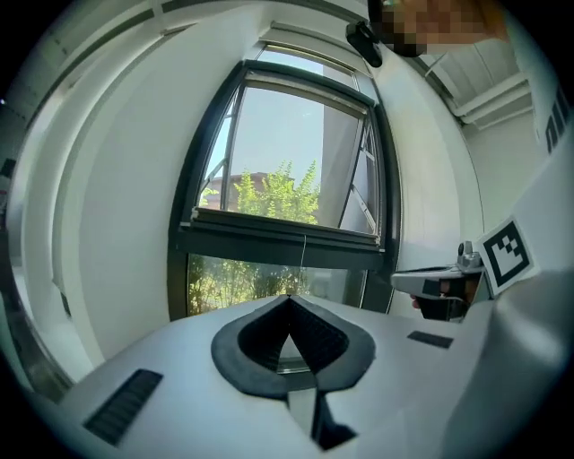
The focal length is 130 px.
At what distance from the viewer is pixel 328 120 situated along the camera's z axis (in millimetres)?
585

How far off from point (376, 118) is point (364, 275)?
2.575 feet

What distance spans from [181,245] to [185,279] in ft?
0.49

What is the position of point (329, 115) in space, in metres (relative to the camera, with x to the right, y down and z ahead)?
(0.220, -0.608, 0.583)

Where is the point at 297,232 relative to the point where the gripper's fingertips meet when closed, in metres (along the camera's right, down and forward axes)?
(0.018, -0.043, 0.282)

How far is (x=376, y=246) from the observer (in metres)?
0.46

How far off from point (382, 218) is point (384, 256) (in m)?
0.15

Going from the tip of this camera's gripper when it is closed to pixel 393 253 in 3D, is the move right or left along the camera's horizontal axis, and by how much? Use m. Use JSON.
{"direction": "right", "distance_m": 0.390}

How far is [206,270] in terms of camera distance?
0.44 meters

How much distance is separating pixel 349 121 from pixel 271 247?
79.8 cm

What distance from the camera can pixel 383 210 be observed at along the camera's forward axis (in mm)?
468

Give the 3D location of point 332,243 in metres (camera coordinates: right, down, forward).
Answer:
(0.137, 0.045, 0.412)

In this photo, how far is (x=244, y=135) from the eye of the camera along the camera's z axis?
0.54 metres

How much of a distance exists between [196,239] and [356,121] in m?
0.96

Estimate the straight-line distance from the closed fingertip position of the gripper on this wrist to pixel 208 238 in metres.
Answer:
0.33

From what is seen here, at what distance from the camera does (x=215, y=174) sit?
49.6cm

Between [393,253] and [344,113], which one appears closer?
[393,253]

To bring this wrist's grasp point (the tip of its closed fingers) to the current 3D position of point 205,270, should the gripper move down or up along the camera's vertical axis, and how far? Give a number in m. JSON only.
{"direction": "down", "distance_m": 0.098}

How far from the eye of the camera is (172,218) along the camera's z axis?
304mm

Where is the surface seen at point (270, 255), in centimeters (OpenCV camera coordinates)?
(-5.0, 7.4, 37.8)

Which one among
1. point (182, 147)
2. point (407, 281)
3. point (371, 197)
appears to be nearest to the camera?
point (407, 281)

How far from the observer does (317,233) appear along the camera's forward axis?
408 mm

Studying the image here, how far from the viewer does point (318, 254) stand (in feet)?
1.33

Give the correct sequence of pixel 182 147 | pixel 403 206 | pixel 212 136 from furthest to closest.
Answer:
pixel 403 206
pixel 212 136
pixel 182 147

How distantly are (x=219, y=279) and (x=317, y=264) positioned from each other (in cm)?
35.8

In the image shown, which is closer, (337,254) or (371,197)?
(337,254)

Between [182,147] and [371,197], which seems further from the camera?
[371,197]
